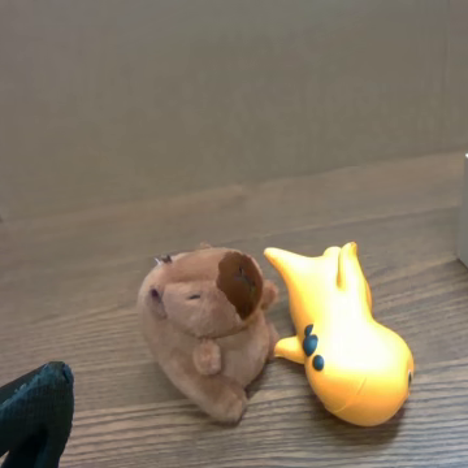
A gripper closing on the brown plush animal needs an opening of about 9.8 cm.
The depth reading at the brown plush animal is 24.6 cm.
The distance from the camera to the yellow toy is 23.8 cm.
